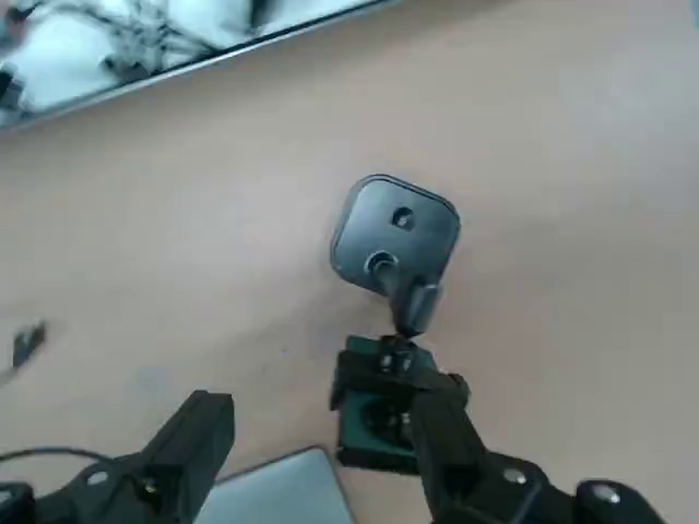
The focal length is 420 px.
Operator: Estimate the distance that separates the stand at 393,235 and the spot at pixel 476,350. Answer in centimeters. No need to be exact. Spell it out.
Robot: seventeen centimetres
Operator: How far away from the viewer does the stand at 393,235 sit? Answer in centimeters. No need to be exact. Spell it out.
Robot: forty-five centimetres
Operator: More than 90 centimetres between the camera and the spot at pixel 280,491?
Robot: no
